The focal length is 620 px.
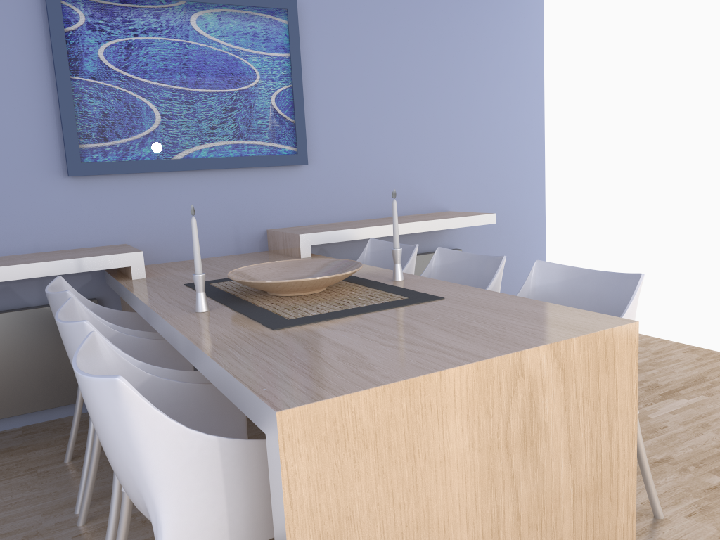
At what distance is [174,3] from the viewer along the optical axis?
3.12m

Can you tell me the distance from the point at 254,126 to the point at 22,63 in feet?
3.69

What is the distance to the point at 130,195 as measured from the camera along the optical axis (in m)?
3.18

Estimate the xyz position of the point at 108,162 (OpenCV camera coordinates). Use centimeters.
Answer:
(-123, -52, 305)

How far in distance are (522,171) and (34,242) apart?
314 centimetres

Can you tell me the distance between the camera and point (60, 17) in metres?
2.88

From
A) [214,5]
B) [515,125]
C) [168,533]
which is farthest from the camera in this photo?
[515,125]

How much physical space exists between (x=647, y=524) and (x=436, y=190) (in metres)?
2.56

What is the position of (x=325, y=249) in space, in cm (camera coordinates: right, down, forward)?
(-21, -13, 376)

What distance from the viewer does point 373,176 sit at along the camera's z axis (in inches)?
152

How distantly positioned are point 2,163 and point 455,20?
9.14 ft

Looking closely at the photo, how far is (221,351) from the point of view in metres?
1.55

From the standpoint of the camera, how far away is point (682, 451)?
2416 mm

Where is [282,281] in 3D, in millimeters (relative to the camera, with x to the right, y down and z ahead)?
(-255, 38, 2043)

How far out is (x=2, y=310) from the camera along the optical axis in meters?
2.96

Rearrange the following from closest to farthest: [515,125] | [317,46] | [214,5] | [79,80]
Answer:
[79,80] → [214,5] → [317,46] → [515,125]

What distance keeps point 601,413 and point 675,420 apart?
138cm

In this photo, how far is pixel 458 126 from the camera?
4.13 metres

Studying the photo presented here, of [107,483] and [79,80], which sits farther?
[79,80]

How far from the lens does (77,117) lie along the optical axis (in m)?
2.96

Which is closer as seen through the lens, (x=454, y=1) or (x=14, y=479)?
(x=14, y=479)

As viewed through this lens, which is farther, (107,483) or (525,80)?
(525,80)

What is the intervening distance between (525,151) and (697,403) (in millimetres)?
2189
